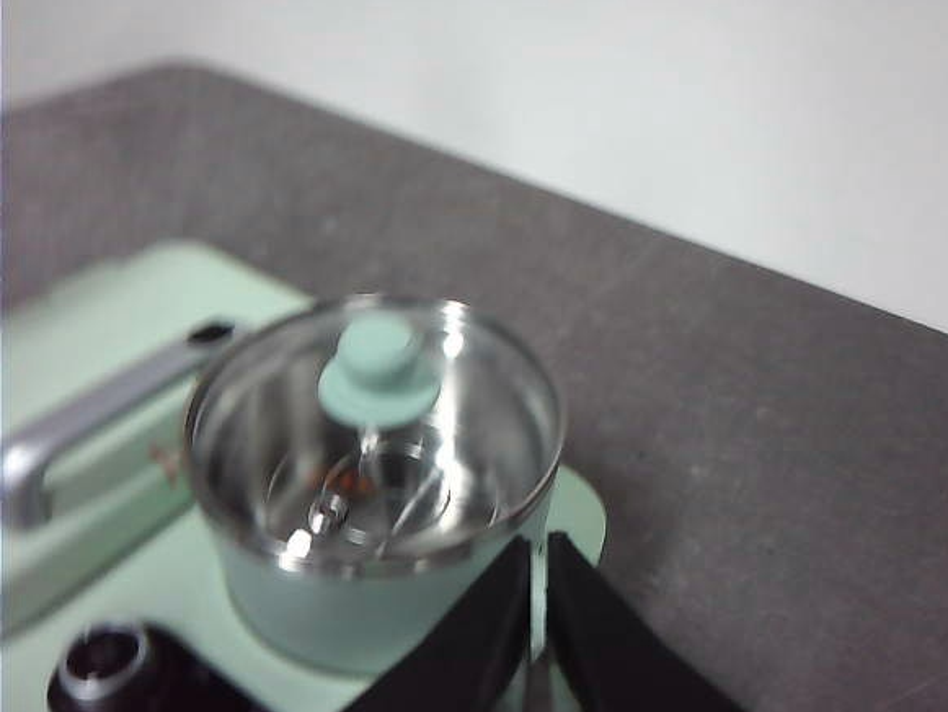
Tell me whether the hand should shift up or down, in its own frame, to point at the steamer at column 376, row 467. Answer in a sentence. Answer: Move the gripper down.
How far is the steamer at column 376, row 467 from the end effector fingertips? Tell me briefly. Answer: Estimated at 24.1 centimeters.
